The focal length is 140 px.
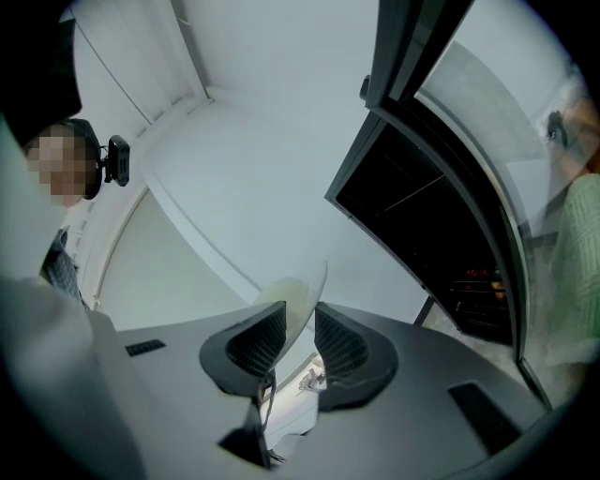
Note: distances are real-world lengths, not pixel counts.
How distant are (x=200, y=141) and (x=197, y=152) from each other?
0.12 metres

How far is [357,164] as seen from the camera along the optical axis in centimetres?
24.8

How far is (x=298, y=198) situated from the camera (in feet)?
2.58

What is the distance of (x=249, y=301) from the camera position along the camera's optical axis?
0.68 meters

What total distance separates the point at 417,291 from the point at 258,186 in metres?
1.19

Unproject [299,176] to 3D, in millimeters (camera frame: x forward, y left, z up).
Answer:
(810, 0, 353)

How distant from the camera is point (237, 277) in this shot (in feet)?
2.29

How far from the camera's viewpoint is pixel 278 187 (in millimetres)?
792

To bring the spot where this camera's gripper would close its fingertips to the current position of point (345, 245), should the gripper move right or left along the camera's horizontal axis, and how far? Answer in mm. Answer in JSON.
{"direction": "right", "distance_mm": 257}

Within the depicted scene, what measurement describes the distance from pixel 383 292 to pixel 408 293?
0.19m

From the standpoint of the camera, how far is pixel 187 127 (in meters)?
0.88

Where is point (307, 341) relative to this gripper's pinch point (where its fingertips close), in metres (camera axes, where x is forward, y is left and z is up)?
(0.547, -0.052, -0.512)

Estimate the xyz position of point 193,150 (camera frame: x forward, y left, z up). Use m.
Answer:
(0.828, 0.801, 0.646)

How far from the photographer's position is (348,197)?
0.43 metres

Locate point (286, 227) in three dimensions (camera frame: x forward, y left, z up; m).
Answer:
(0.753, 0.070, 0.046)

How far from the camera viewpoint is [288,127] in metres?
0.86

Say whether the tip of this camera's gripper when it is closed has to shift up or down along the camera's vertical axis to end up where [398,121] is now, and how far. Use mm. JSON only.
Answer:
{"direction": "up", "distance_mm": 181}

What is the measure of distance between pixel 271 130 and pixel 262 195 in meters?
0.53

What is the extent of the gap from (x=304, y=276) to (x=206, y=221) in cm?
63.4

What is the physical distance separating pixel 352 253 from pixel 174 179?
50.43 inches

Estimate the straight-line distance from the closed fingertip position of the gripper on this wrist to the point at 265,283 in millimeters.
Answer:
643

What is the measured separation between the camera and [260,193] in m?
0.78
